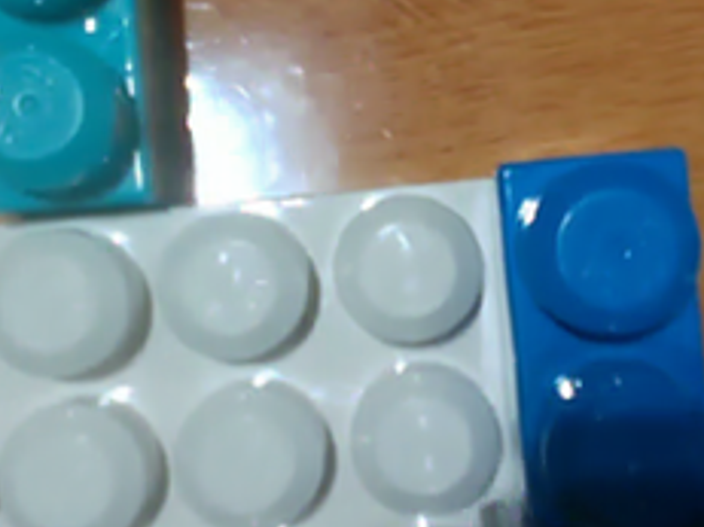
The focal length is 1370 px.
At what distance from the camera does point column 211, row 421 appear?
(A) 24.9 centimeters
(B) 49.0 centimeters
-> A
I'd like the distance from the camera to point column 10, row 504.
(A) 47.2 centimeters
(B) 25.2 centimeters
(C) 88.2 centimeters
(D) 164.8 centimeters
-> B
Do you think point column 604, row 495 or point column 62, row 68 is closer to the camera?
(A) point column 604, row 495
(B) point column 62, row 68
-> A
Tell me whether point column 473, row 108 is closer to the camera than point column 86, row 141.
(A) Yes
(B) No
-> B
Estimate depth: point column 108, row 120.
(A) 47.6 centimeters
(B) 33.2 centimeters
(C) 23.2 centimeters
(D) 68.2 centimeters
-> C
